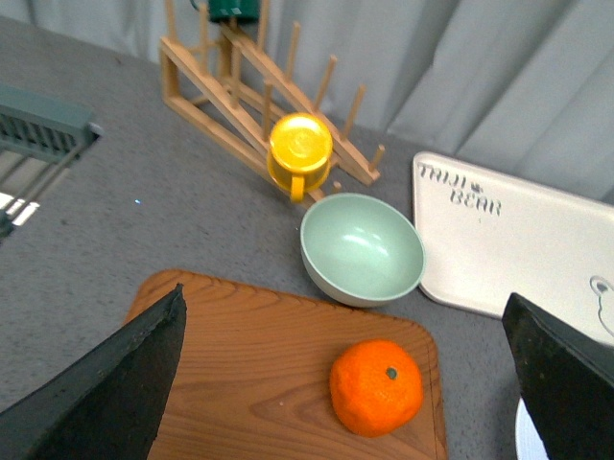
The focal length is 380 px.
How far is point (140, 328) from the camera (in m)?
0.082
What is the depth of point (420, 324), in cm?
40.7
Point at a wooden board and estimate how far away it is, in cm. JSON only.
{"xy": [247, 398], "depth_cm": 32.4}
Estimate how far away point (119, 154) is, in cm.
48.5
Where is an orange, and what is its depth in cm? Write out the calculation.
Location: (376, 379)
Edges: (335, 410), (415, 362)
Span in the image = √((415 − 335)² + (410 − 362)²) = 93 px
Actual span ≈ 7.4 cm
Distance from the camera = focal length × actual span ÷ span in the image = 380 × 7.4 ÷ 93 = 30.2 cm
